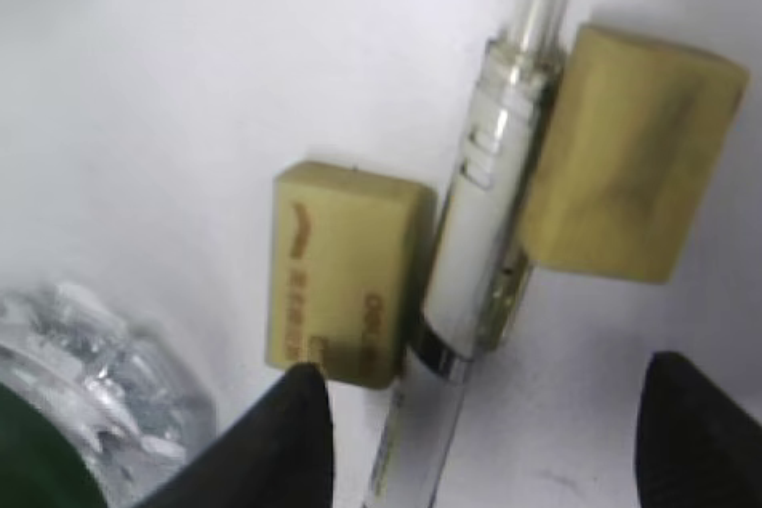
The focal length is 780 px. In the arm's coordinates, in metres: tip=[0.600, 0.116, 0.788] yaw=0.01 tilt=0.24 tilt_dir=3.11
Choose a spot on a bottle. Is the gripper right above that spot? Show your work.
Bottle: at (42, 431)
Going straight down, the gripper lands at: (504, 374)
Error right in the picture ≈ -0.061 m
Error up in the picture ≈ 0.003 m
Picture right, in the arm's axes = (cos(yaw), sin(yaw)) = (cos(0.01), sin(0.01)) = (1.000, 0.010)
Picture up, in the arm's axes = (-sin(yaw), cos(yaw)) = (-0.010, 1.000)
Move = error right × picture right + error up × picture up = -0.061 × (1.000, 0.010) + 0.003 × (-0.010, 1.000) = (-0.061, 0.002) m
Goal = tip + move = (0.600, 0.116) + (-0.061, 0.002) = (0.539, 0.118) m
Distance to move = √((-0.061)² + 0.002²) = 0.061 m
Lined up (within 0.02 m)? 0.061 ≥ 0.02, so no
